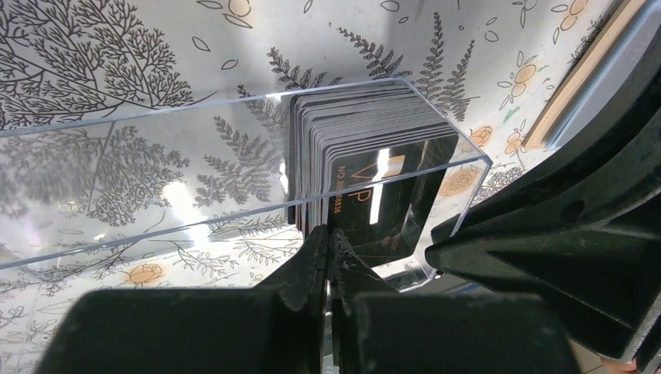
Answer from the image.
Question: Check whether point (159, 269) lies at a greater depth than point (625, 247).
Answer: Yes

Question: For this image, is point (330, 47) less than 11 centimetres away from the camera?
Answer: No

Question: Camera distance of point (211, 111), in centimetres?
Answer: 13.9

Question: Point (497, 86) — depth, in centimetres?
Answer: 18.4

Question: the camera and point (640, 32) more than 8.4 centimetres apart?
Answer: Yes

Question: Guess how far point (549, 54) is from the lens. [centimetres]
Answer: 18.0

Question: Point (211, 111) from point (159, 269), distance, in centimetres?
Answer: 11.2

